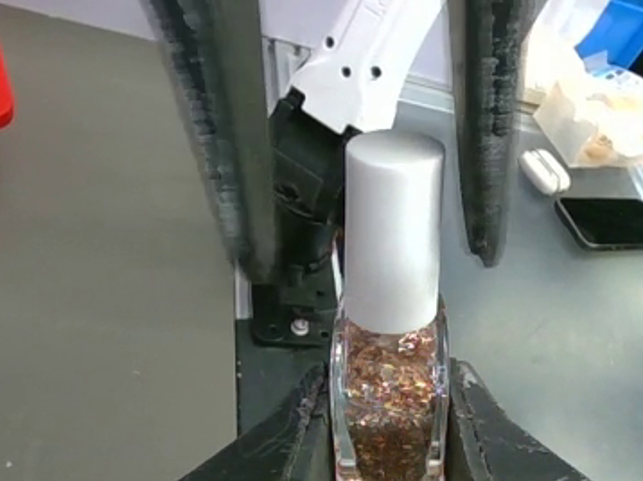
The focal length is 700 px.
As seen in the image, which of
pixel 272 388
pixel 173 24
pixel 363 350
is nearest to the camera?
pixel 173 24

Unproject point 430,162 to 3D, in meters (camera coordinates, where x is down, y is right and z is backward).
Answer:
(-0.011, 0.016, -0.103)

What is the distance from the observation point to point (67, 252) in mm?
527

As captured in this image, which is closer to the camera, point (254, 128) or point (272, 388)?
point (254, 128)

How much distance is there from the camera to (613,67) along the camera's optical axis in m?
1.03

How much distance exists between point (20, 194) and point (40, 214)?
0.02 meters

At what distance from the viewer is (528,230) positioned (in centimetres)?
72.9

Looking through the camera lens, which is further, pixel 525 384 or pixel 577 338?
pixel 577 338

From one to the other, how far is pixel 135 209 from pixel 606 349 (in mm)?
443

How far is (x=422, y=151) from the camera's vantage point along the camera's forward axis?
10.5 centimetres

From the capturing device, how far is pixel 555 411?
22.39 inches

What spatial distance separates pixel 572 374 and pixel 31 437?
43.6 cm

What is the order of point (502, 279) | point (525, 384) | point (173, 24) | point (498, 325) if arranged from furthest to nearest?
point (502, 279), point (498, 325), point (525, 384), point (173, 24)

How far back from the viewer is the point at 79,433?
43.7 centimetres

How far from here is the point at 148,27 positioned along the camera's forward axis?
30.30 inches

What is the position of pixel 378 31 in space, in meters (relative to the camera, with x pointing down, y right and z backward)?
(-0.128, 0.036, -0.438)

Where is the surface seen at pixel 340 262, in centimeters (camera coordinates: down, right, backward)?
(2.0, 1.7, -59.8)

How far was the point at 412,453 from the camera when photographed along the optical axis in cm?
11.8

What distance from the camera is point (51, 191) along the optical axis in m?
0.56

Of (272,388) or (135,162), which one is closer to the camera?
(272,388)

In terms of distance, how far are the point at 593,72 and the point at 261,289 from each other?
0.69 meters

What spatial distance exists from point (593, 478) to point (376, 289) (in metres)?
0.50

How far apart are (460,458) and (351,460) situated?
30mm
